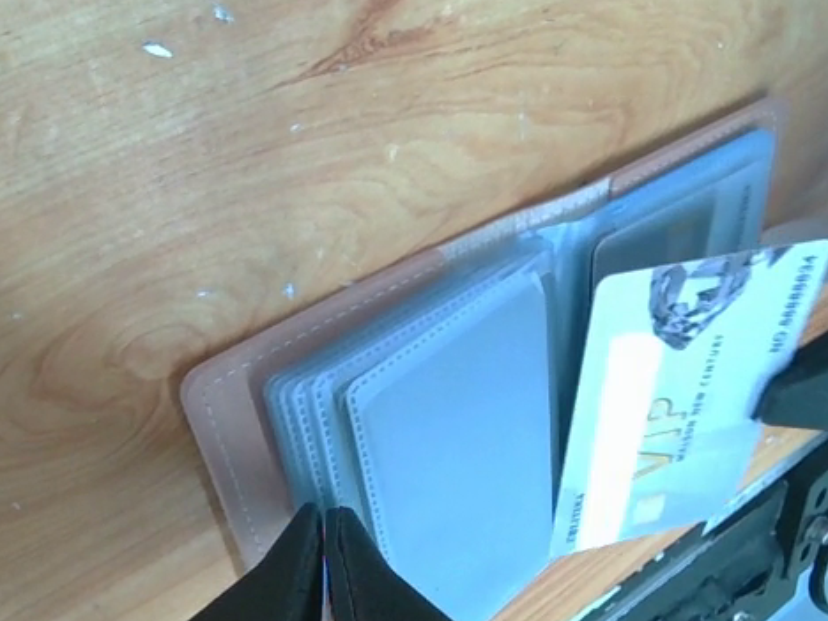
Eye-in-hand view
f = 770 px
the pale credit card near x=699, y=321 left-right offset from the gripper axis - Right: 3.2 in
approach-axis distance from the gripper tips to the pale credit card near x=699, y=321 - 1.7 in
